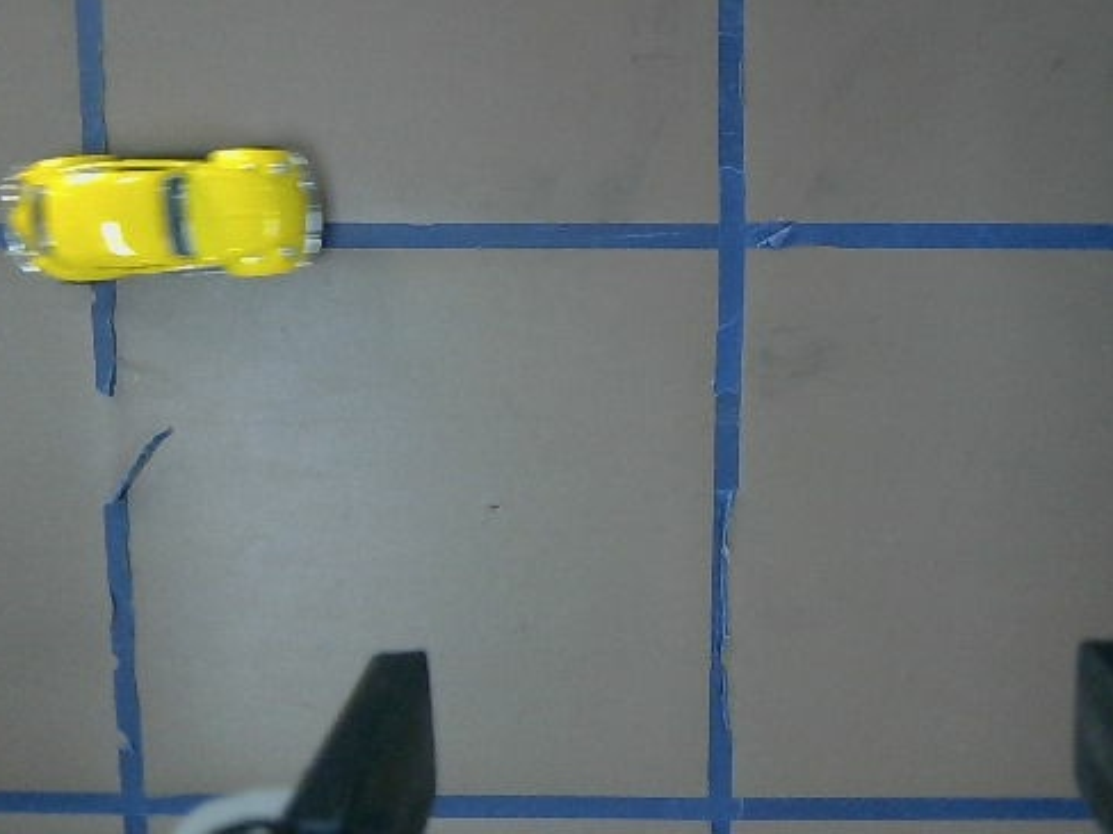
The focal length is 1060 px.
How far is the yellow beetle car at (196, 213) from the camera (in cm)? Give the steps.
True size ≈ 11.6 cm
Opposite edges: (6, 219), (321, 210)
Apparent size = √((321 − 6)² + (219 − 210)²) = 315 px
Depth = focal length × true size / apparent size = 1060 × 11.6 / 315 = 39.0 cm
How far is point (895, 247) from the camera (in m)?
0.415
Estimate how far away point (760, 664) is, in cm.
43.9
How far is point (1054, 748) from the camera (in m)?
0.444
